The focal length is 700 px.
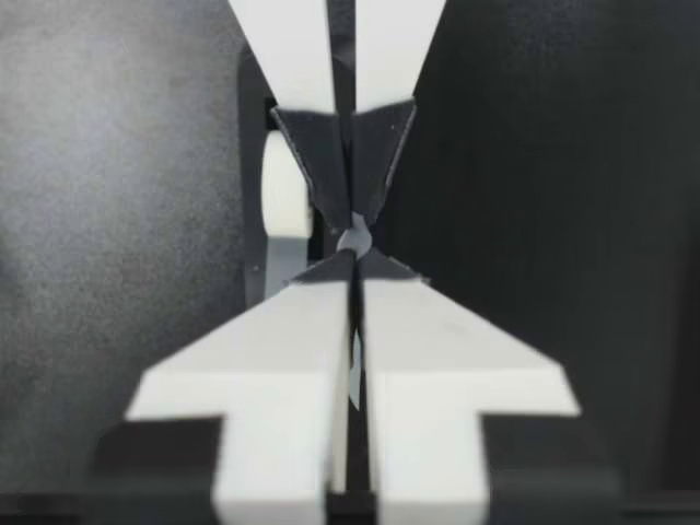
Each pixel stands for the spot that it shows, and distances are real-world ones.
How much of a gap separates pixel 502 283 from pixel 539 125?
0.275ft

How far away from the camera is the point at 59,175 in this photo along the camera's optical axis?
0.37 m

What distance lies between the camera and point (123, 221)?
376mm

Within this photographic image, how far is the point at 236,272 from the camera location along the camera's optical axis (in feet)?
1.24

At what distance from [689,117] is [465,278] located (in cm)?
13.7

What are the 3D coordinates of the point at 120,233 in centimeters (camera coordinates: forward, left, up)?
(37.7, 12.2, 2.1)

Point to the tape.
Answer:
(352,377)

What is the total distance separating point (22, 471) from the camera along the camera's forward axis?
40.3 cm

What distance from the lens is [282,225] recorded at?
0.32m

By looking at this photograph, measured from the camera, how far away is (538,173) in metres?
0.36

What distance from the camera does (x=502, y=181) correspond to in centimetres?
36.0

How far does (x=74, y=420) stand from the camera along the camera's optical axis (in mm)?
396

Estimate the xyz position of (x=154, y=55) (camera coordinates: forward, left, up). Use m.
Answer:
(0.358, 0.099, 0.112)

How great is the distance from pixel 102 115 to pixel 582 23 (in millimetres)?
249

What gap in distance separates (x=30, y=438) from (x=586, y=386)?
1.030 feet

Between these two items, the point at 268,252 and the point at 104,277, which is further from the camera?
the point at 104,277

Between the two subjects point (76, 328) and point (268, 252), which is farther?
point (76, 328)
